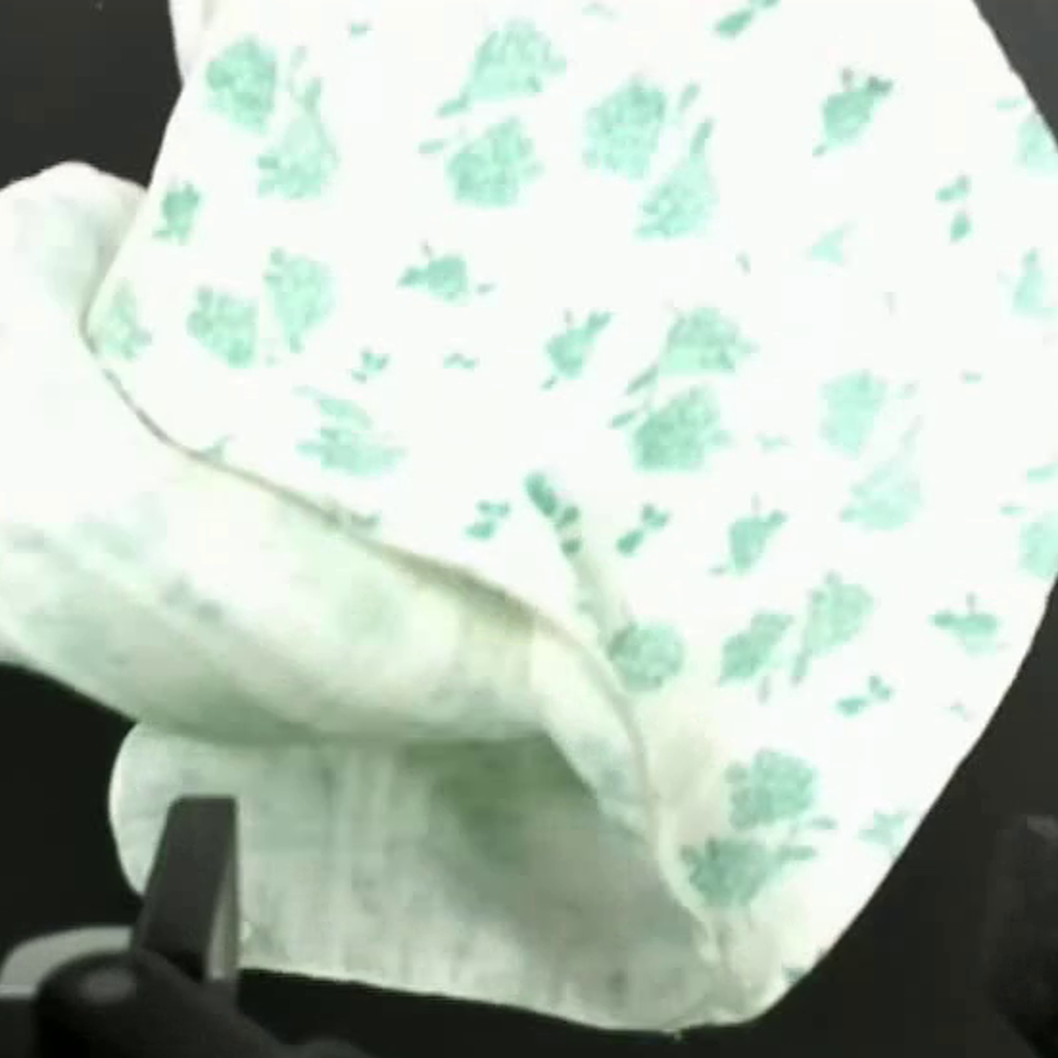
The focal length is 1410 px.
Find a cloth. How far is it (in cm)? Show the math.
Pixel: (534, 486)
Endpoints: (177, 108), (941, 786)
Span in the image = √((941 - 177)² + (786 - 108)²) = 1021 px
Physical span ≈ 16.4 cm
Distance from the camera = focal length · physical span / span in the image = 1410 · 16.4 / 1021 = 22.6 cm
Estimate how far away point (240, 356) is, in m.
0.214
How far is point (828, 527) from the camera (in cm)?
22.4
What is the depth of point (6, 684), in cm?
27.7
